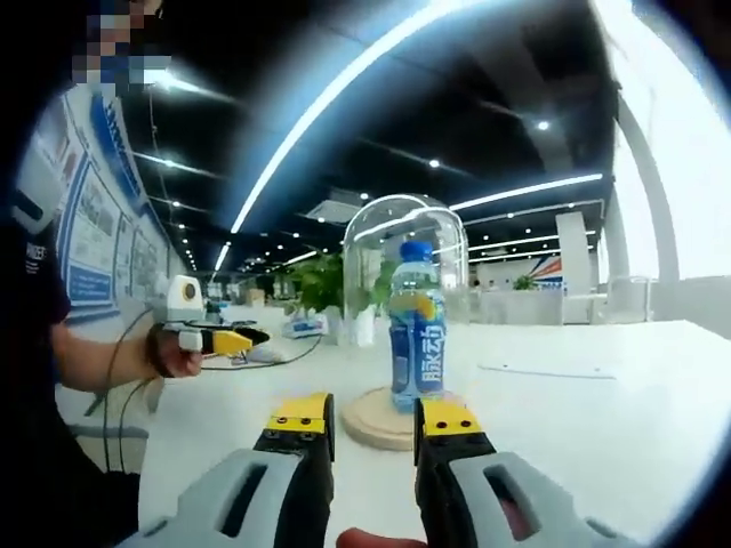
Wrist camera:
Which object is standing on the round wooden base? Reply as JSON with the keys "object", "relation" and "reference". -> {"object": "drink bottle", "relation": "on", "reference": "round wooden base"}
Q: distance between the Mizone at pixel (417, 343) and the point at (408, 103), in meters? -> 2.70 metres
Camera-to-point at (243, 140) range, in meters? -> 2.33 metres
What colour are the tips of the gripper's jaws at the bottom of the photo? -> Yellow
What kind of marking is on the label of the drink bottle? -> Large white Chinese characters
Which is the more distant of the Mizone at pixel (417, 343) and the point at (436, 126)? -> the point at (436, 126)
